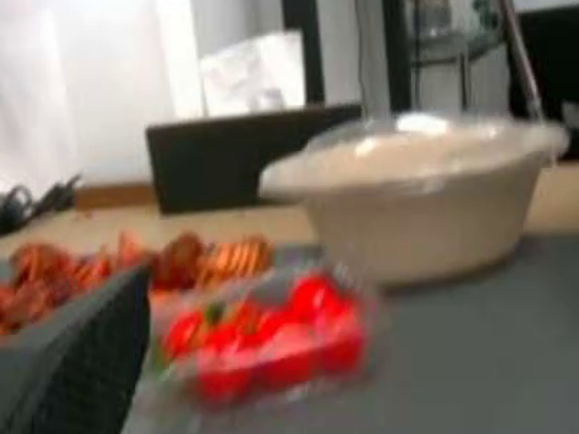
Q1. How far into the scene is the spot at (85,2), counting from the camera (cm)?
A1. 88.6cm.

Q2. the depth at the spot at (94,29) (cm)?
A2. 89.1cm.

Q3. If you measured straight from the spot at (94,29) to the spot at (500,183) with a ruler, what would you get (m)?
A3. 0.603m.

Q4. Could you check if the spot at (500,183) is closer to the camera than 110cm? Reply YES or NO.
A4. YES.

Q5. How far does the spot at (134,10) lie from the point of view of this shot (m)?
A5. 0.863m.

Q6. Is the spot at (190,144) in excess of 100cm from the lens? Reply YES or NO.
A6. NO.

